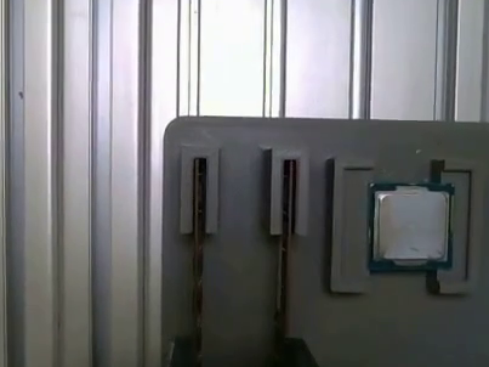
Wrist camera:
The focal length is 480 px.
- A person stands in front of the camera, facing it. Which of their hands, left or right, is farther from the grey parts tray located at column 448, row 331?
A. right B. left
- A
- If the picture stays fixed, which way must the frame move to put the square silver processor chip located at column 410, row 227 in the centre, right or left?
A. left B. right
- B
